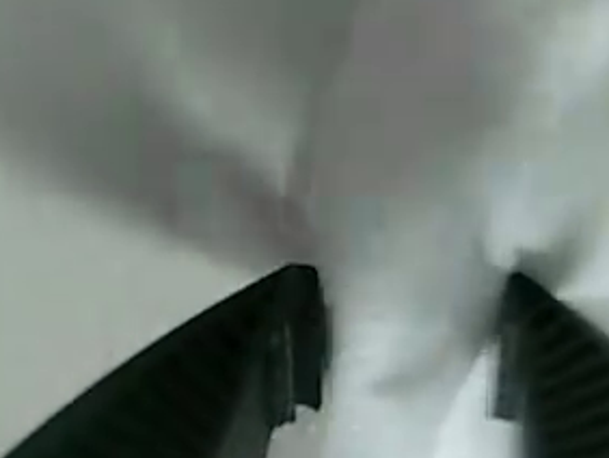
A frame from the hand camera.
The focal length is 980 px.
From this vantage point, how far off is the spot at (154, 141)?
approx. 0.110 metres
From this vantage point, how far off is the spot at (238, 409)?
approx. 0.105 metres
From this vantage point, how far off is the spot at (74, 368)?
approx. 0.135 metres
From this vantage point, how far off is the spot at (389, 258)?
approx. 0.121 metres
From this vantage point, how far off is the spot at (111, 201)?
approx. 0.116 metres
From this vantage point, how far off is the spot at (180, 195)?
approx. 0.114 metres
